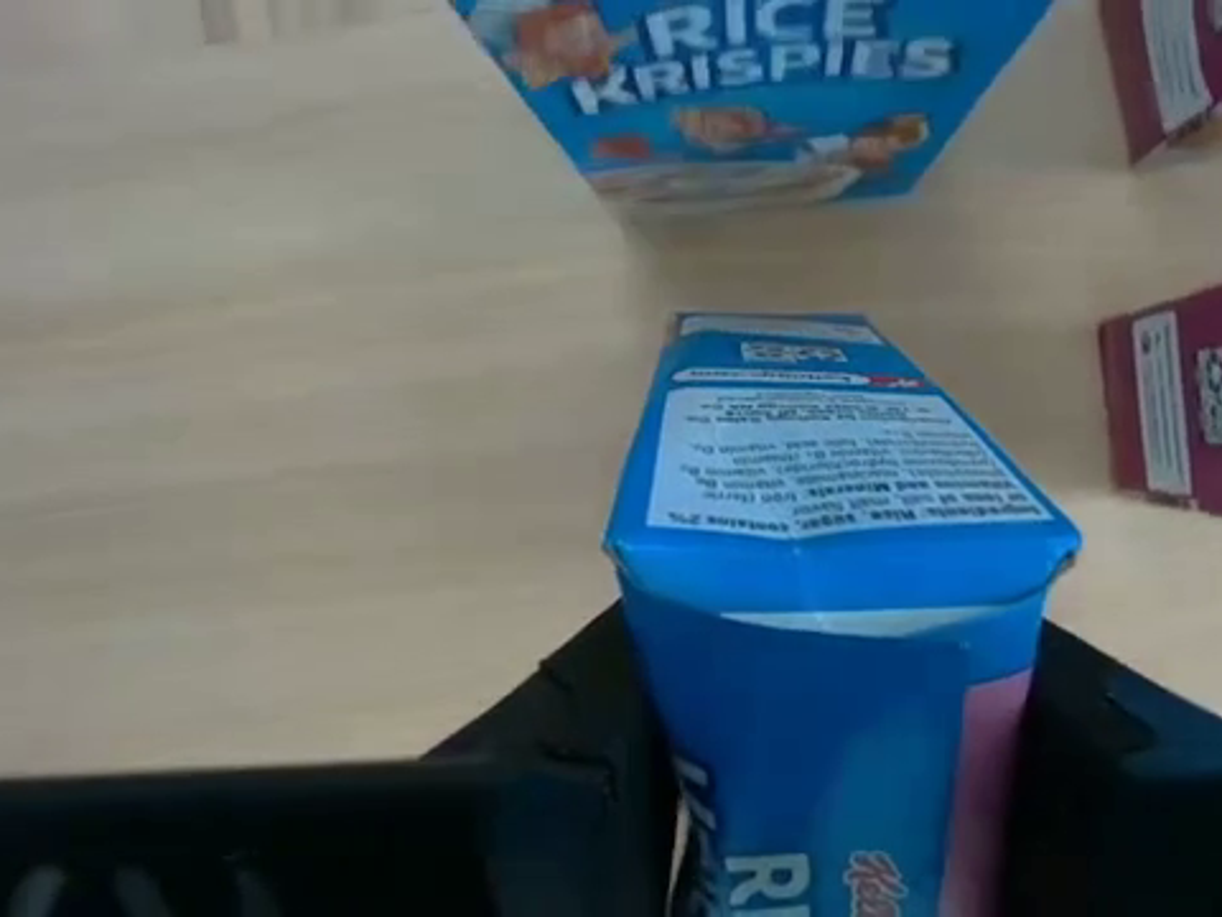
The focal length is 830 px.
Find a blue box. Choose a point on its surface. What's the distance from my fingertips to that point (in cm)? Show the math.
Where the fingertips would meet: pixel (815, 603), depth ≈ 10.9 cm
Blue box: pixel (841, 548), depth ≈ 6.7 cm
Forward = object depth − fingertip depth = 6.7 − 10.9 = -4.2 cm
Right of the fingertips ≈ -0.2 cm
Down from the fingertips ≈ -1.2 cm
Total distance = √(forward² + right² + down²) = √((-4.2)² + (-0.2)² + (-1.2)²) = 4.4 cm
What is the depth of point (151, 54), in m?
0.20
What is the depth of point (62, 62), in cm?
20.4
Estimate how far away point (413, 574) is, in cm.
20.9
